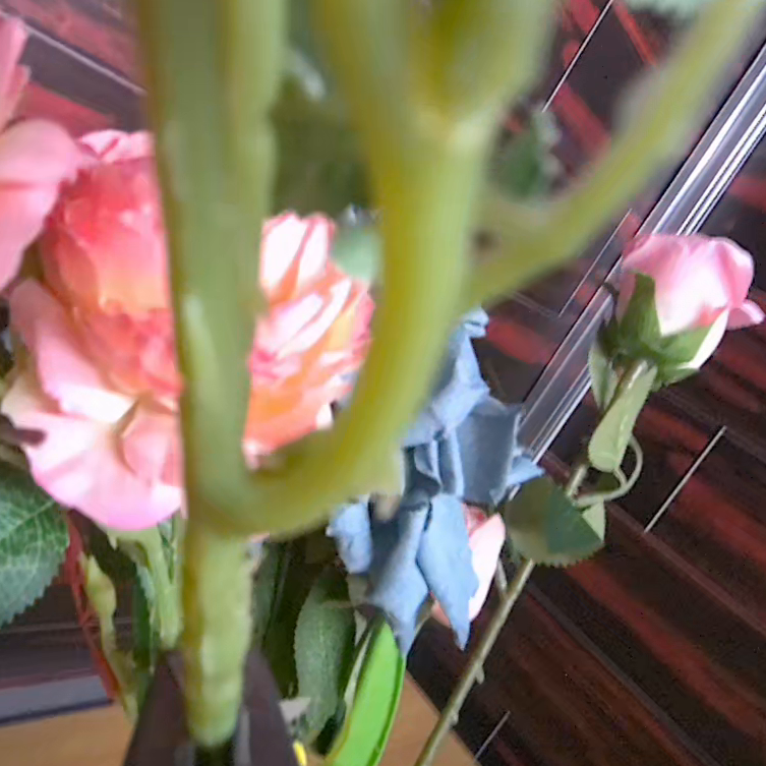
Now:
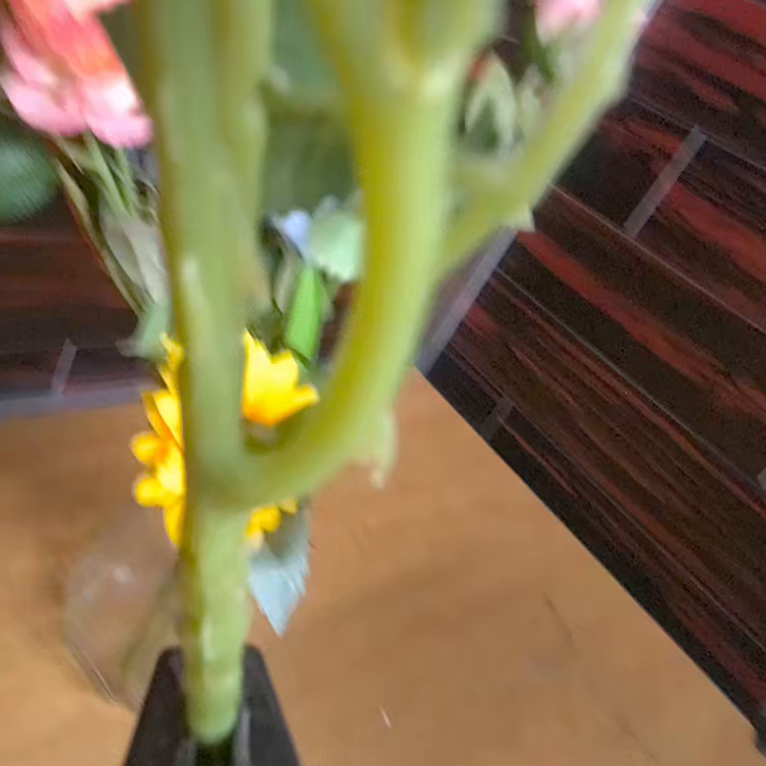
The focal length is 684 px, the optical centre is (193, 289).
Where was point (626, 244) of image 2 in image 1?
[647, 545]
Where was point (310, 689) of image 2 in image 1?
out of view
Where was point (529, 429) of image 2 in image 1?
[533, 760]
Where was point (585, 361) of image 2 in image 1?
[601, 681]
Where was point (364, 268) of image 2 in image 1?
moved
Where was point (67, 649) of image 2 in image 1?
out of view
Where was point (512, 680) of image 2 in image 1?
out of view
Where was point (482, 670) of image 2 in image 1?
out of view
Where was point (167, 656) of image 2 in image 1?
on the gripper
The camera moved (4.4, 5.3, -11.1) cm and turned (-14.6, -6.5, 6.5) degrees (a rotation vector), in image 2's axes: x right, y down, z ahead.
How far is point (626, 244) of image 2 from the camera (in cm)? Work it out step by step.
In image 1: (647, 545)
Lens distortion: small, but non-square pixels can throw off triangulation
Depth by eye ≈ 71.2 cm
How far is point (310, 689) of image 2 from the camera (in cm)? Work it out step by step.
In image 1: out of view, so can't triangulate
Depth by eye ≈ 47.2 cm
